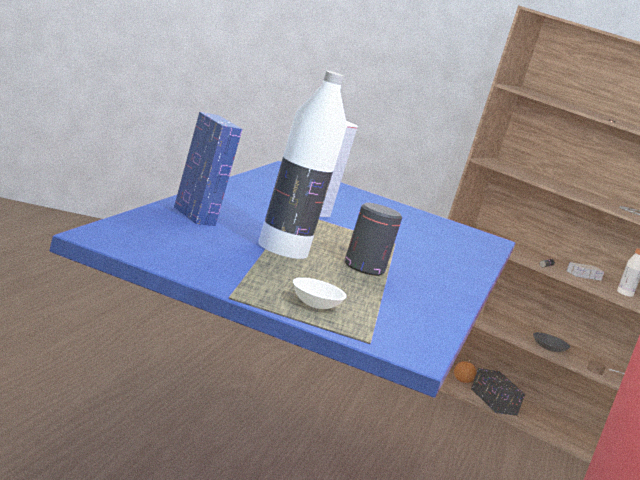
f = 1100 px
For the bottle at x=305, y=172 and pixel x=150, y=330, which is farther from the camera? Tell me briefly.
Pixel x=150, y=330 is the farther one.

For the can at x=373, y=239 and pixel x=508, y=322, which is farther from the camera? Tell me briefly.
Pixel x=508, y=322 is the farther one.

For the bowl at x=318, y=293 and pixel x=373, y=467, which is farther from the camera? Tell me briefly.
Pixel x=373, y=467 is the farther one.

For pixel x=291, y=198 and pixel x=480, y=353, which is farther from the camera? Tell me briefly.
Pixel x=480, y=353 is the farther one.

